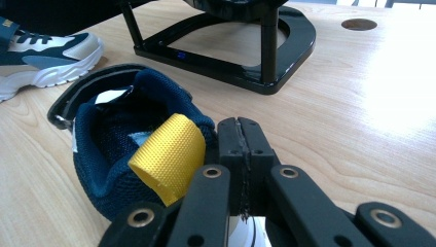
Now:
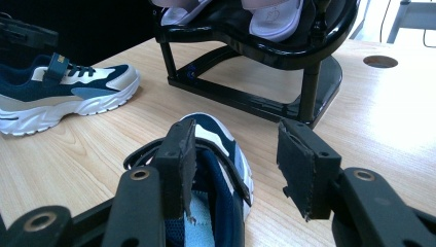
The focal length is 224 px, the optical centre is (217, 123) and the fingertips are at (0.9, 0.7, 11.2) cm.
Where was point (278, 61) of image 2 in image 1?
[234, 12]
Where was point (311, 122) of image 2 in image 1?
[274, 84]
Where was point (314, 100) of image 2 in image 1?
[275, 57]
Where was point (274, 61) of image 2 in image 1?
[231, 12]
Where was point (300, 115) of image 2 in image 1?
[263, 76]
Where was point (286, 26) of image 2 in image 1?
out of view
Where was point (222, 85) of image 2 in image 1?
[190, 53]
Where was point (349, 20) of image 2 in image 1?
out of view
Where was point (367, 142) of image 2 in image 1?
[333, 103]
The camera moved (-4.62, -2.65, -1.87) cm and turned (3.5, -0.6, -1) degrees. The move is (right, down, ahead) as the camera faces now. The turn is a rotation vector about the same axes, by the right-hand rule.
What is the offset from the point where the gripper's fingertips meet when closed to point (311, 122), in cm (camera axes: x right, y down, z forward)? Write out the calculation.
Same point in image 1: (274, 84)
Lens distortion: small
With the camera's turn undone = (274, 84) rotated by (-3.5, 0.6, 1) degrees = (277, 99)
Disparity in x = 277 − 311 = -34 px
Pixels from centre = 277 − 217 = 60 px
Depth = (focal length × move right − pixels from centre × move ahead) / disparity = (224 × (-4.62) − 60 × (-1.87)) / (-34) = (-1034.88 − (-112.2)) / (-34) = -922.68 / (-34) = 27.1 cm
Right of the camera = (x − centre x) × depth / focal length = (311 − 217) × 27.1 / 224 = 11.4 cm
Down from the camera = (y − centre y) × depth / focal length = (122 − 123) × 27.1 / 224 = -0.1 cm
Offset = (right, down, depth) − fingertips = (11.4, -0.1, 27.1) − (0.9, 0.7, 11.2) = (10.5, -0.8, 15.9) cm
Between the fingers? no
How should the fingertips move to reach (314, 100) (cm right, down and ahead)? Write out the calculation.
Same point in image 1: (275, 57)
Lens distortion: small
With the camera's turn undone = (275, 57) rotated by (-3.5, 0.6, 1) degrees = (278, 72)
Disparity in x = 278 − 314 = -36 px
Pixels from centre = 278 − 217 = 61 px
Depth = (focal length × move right − pixels from centre × move ahead) / disparity = (224 × (-4.62) − 61 × (-1.87)) / (-36) = (-1034.88 − (-114.07)) / (-36) = -920.81 / (-36) = 25.6 cm
Right of the camera = (x − centre x) × depth / focal length = (314 − 217) × 25.6 / 224 = 11.1 cm
Down from the camera = (y − centre y) × depth / focal length = (100 − 123) × 25.6 / 224 = -2.6 cm
Offset = (right, down, depth) − fingertips = (11.1, -2.6, 25.6) − (0.9, 0.7, 11.2) = (10.2, -3.3, 14.4) cm
Between the fingers? no
